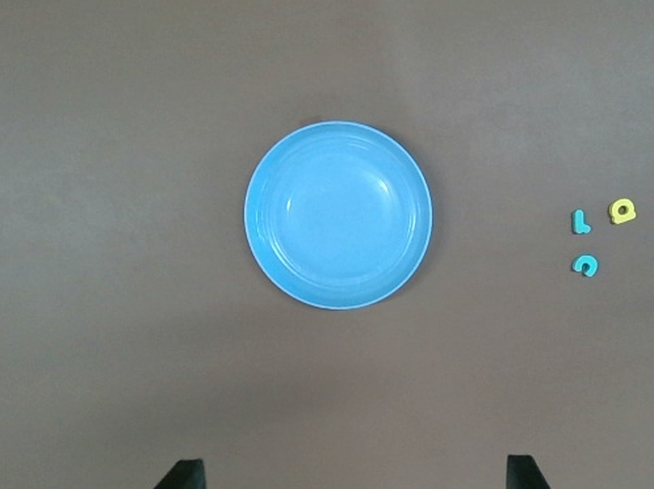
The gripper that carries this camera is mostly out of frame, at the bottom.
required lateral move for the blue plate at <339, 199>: left
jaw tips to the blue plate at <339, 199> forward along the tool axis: 394 millimetres
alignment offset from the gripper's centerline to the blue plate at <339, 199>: 46 millimetres left, 111 millimetres up
